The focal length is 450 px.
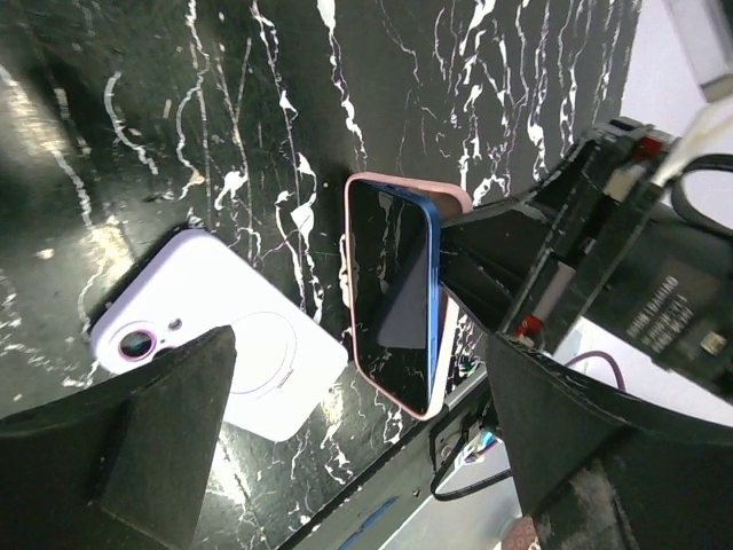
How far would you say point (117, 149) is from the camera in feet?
0.578

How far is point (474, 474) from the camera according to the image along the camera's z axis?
0.590 metres

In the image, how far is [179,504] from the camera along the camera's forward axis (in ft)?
0.334

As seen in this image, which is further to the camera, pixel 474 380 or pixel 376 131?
pixel 474 380

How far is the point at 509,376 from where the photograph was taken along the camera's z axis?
0.409 ft

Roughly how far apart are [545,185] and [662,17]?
1.457ft

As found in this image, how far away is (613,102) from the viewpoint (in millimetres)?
472

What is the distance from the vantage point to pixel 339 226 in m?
0.272

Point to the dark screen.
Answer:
[395, 298]

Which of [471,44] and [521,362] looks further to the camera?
[471,44]

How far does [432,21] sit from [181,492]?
10.63 inches

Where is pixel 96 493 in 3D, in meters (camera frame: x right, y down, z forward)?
(-0.043, 0.034, 0.070)

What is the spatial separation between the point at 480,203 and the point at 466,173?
3.7cm

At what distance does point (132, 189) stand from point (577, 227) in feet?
0.590

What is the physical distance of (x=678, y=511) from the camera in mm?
61

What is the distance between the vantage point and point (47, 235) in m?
0.170

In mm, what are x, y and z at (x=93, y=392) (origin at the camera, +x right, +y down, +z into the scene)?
(-54, 22, 87)

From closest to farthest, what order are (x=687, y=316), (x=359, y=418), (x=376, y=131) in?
1. (x=687, y=316)
2. (x=376, y=131)
3. (x=359, y=418)
